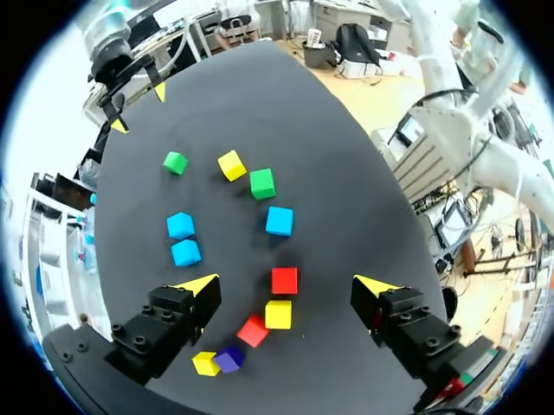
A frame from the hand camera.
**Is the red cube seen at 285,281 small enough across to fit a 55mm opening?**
Yes.

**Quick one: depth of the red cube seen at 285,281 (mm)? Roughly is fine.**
The red cube seen at 285,281 sits about 204mm away.

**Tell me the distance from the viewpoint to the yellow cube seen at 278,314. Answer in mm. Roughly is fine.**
Estimated at 193mm.

